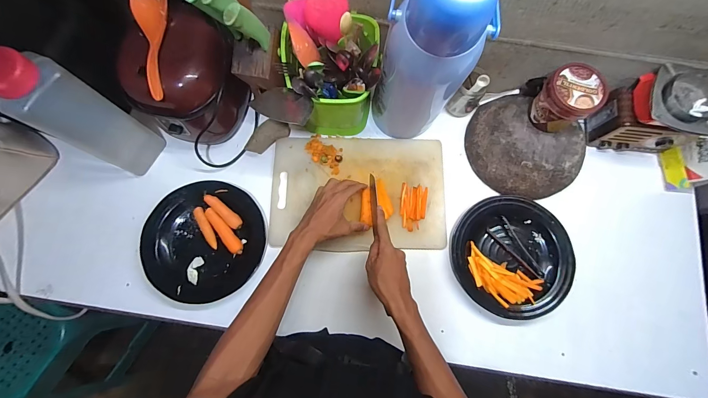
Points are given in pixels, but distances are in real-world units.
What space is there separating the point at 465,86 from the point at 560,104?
0.576ft

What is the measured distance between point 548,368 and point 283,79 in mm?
700

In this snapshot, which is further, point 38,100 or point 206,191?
point 206,191

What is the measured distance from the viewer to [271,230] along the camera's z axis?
627 millimetres

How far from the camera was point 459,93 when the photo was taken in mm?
641

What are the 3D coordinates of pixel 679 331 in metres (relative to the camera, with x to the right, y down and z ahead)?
(0.621, 0.253, 0.599)

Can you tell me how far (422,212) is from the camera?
2.046 ft

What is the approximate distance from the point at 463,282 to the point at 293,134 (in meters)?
0.454

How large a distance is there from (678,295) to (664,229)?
130 millimetres

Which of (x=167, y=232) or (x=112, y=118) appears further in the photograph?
(x=167, y=232)

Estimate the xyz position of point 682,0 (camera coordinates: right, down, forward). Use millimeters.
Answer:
(452, -274, 432)

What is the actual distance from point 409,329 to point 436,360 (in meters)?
0.055

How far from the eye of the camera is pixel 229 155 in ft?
2.195

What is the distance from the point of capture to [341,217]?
0.557 m

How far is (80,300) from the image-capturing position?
616mm

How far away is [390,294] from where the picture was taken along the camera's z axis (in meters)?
0.488

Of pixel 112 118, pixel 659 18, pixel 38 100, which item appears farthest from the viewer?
pixel 112 118

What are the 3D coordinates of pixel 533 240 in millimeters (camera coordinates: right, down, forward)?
(352, 81, 618)

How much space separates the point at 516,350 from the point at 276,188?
0.552 meters

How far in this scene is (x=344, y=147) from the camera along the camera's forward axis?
0.660 m

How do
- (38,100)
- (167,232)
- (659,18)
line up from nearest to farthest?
(38,100), (659,18), (167,232)

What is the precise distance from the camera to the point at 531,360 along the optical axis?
577 mm

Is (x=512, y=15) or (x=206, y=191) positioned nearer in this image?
(x=512, y=15)
